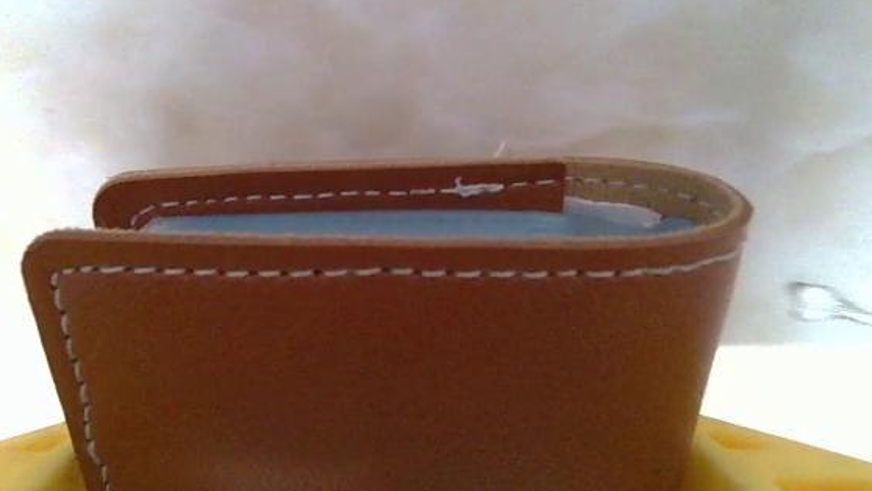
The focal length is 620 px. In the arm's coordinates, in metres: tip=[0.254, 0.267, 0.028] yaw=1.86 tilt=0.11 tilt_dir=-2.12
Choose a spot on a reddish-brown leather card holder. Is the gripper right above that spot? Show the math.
Reddish-brown leather card holder: at (372, 404)
Where the gripper would land: (388, 440)
Error right in the image ≈ 0.000 m
Error up in the image ≈ 0.024 m
Image right, in the arm's axes = (cos(yaw), sin(yaw)) = (cos(1.86), sin(1.86)) = (-0.285, 0.958)
Image up, in the arm's axes = (-sin(yaw), cos(yaw)) = (-0.958, -0.285)
Move = error right × image right + error up × image up = 0.000 × (-0.285, 0.958) + 0.024 × (-0.958, -0.285) = (-0.023, -0.007) m
New position = tip + move = (0.254, 0.267) + (-0.023, -0.007) = (0.231, 0.260) m
Length of the move = √((-0.023)² + (-0.007)²) = 0.024 m
Lined up (within 0.02 m)? 0.024 ≥ 0.02, so no
